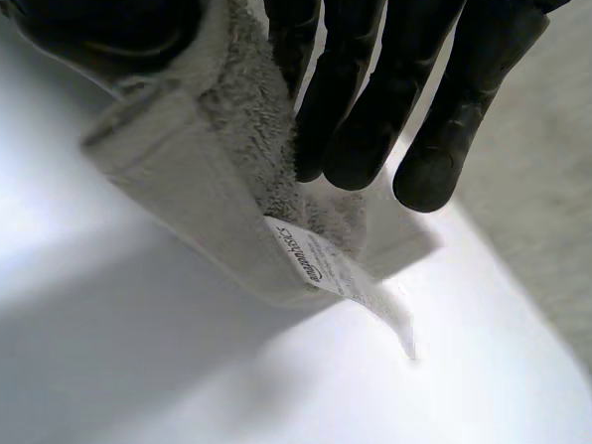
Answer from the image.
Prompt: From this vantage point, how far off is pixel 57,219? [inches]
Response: Roughly 6.8 in from the viewpoint.

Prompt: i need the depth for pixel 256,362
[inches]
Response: Close to 7.8 in.

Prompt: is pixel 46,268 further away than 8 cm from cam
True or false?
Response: True

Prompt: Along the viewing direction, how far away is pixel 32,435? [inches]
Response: Its depth is about 5.0 in.

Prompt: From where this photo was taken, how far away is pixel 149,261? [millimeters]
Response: 191 mm.

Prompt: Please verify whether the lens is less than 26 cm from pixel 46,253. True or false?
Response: True

